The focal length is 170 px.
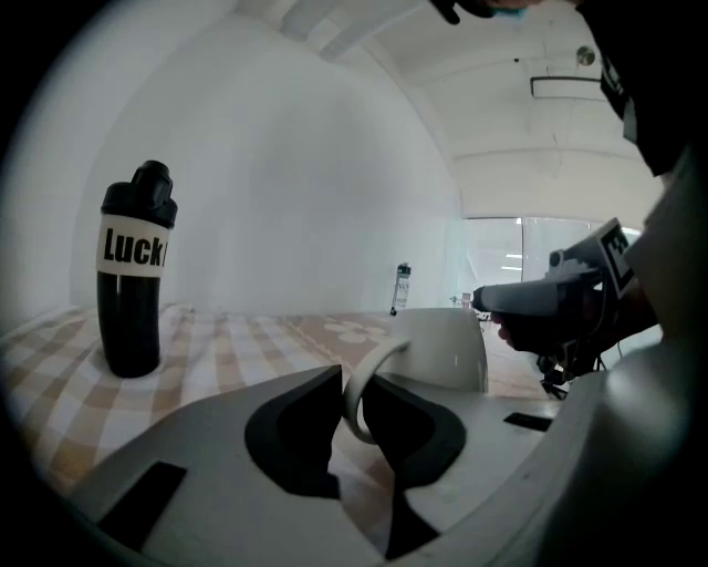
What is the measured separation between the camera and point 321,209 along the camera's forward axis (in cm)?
52.6

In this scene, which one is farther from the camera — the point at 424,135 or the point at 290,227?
the point at 424,135

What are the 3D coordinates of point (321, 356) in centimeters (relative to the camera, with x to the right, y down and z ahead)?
(-5.4, 12.4, 26.6)

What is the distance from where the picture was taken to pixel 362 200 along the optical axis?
2.131 feet

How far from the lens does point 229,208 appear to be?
337 mm

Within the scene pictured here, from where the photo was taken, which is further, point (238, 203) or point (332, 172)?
point (332, 172)

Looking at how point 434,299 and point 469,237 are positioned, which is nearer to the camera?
point 434,299

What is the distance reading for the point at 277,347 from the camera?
0.859 ft

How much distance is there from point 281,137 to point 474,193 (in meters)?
2.310

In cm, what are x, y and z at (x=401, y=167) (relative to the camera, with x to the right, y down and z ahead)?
(27.1, -65.9, 82.2)

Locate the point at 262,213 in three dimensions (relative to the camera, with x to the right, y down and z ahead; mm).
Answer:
(-244, -188, 398)

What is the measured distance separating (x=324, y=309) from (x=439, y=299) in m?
1.257

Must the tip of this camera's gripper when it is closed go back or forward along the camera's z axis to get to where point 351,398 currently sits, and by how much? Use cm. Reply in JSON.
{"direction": "back", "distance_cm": 2.0}

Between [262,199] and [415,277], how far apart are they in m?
0.934

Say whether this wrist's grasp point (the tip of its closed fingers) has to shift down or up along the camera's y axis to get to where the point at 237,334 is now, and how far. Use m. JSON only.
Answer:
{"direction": "down", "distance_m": 0.041}

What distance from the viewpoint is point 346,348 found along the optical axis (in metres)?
0.317

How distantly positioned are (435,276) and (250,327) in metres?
1.331

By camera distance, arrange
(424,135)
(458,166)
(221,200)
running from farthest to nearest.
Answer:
(458,166), (424,135), (221,200)

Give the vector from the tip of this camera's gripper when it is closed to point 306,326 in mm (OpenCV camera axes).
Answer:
(-126, 57, 298)

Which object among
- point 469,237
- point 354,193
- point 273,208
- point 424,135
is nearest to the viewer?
point 273,208

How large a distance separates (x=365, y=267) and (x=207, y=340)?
23.48 inches

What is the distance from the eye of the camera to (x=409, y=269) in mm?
771

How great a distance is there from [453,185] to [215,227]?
2123mm

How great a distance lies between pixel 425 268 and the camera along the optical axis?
44.63 inches

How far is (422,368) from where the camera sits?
96 mm

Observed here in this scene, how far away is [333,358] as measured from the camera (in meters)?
0.266

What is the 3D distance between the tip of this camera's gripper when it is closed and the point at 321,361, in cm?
16.5
